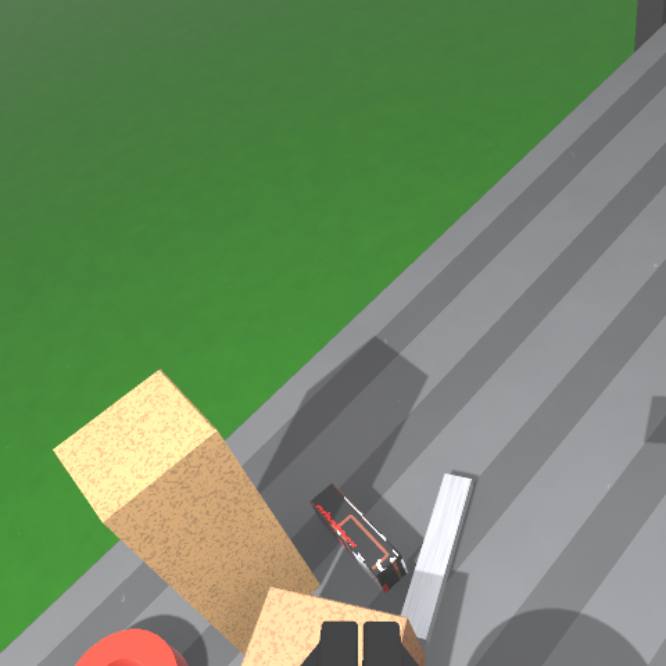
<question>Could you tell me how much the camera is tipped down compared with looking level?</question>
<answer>48 deg</answer>
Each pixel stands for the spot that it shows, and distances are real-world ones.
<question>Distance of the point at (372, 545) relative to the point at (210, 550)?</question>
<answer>9.3 cm</answer>
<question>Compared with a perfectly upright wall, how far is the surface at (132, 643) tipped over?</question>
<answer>90 deg</answer>
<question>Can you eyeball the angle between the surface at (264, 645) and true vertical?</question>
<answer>90 deg</answer>
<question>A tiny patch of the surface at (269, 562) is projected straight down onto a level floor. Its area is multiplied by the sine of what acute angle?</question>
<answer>0 deg</answer>
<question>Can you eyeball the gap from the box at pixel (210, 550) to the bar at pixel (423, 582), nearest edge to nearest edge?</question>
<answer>4.7 cm</answer>
